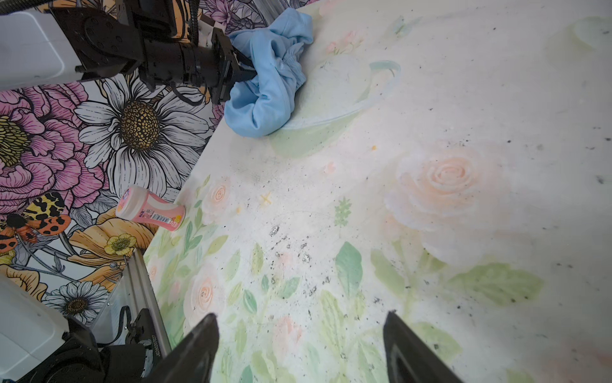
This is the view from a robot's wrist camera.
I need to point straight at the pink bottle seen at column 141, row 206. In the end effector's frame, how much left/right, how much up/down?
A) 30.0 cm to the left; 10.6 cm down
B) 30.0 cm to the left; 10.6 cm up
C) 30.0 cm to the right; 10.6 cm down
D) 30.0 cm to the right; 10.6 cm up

A

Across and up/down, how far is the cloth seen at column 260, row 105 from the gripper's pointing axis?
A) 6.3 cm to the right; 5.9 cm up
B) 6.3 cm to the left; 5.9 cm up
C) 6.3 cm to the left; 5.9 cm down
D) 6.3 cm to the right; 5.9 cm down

B

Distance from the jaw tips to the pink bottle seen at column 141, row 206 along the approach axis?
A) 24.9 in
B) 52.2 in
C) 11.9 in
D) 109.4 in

C

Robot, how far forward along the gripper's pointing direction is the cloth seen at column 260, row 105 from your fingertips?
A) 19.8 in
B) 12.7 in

B

